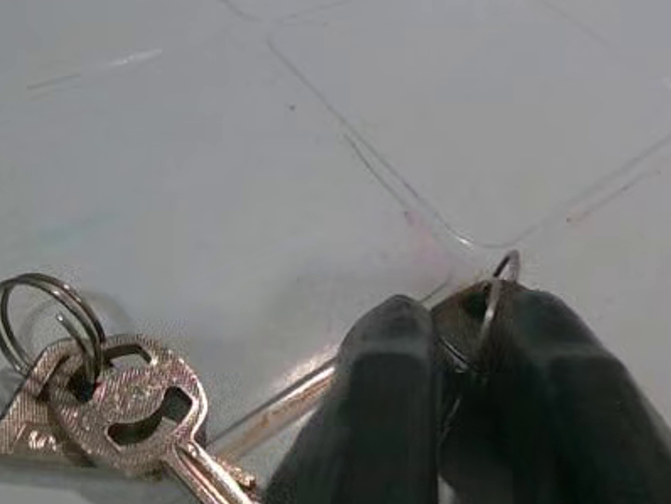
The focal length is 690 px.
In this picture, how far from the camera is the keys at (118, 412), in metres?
about 0.099 metres
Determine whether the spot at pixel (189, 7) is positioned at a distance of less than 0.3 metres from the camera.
yes
